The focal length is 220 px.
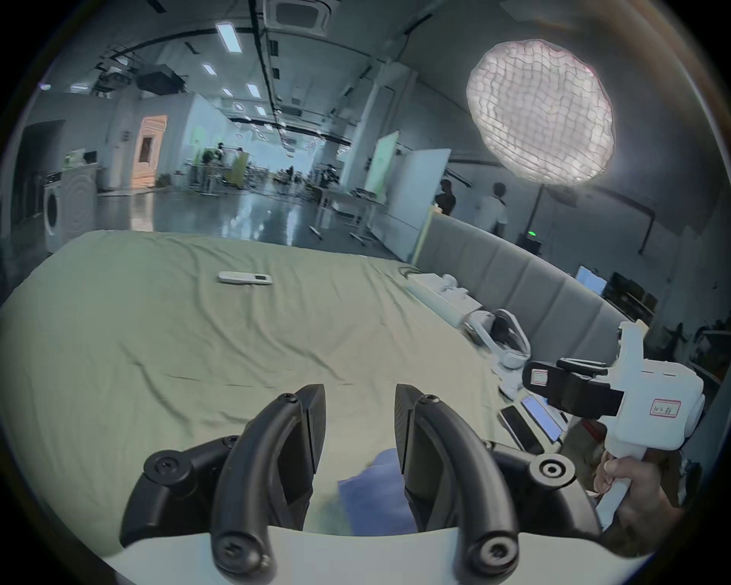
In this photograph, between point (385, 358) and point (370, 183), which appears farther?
point (370, 183)

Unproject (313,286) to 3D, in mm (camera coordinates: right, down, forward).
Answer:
(-167, -22, 684)

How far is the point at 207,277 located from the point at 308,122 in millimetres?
7395

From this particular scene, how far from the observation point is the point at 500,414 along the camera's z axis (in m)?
0.39

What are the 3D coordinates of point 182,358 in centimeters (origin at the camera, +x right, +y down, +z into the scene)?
(-32.5, 11.6, 28.2)

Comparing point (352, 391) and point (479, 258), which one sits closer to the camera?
point (352, 391)

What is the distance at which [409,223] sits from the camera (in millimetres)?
3103

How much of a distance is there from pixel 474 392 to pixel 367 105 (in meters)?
6.85

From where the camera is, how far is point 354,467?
0.24 m

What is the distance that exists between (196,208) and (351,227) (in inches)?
127.45

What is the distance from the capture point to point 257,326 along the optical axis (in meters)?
0.43

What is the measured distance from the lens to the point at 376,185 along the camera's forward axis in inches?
152.03

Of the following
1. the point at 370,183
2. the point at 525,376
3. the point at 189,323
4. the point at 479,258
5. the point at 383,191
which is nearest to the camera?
the point at 525,376

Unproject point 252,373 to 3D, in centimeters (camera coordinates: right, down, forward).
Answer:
(-19.8, 13.9, 32.8)

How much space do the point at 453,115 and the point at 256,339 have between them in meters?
7.87

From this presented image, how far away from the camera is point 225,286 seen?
0.52 metres

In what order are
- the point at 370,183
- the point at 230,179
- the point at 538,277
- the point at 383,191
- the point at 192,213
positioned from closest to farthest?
the point at 538,277
the point at 192,213
the point at 383,191
the point at 370,183
the point at 230,179

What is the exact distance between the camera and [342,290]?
71.9 cm

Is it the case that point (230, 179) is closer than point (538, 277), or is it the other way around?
point (538, 277)

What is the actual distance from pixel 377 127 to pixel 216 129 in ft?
15.60

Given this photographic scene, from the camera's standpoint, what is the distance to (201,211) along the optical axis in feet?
9.53

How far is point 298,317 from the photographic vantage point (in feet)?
1.70

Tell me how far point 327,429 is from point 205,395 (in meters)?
0.20
